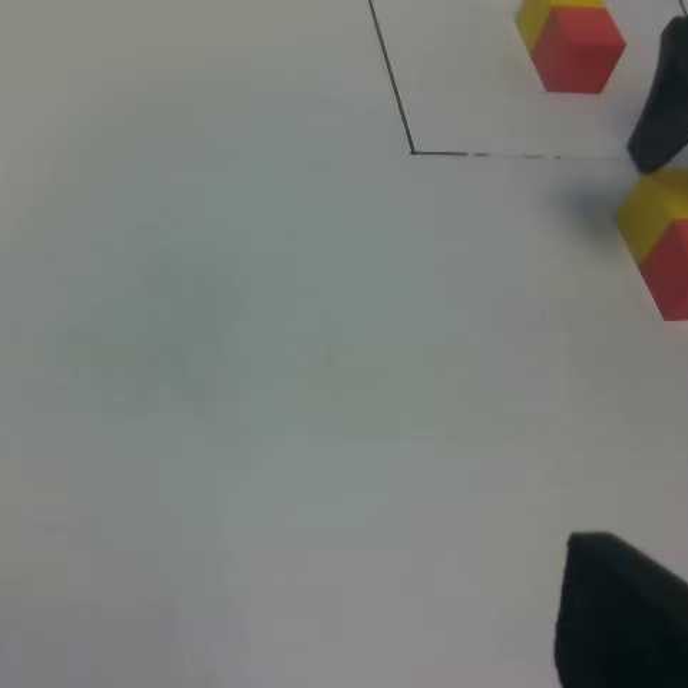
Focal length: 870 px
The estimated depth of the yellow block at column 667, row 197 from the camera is 483mm.
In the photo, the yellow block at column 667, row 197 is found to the right of the gripper.
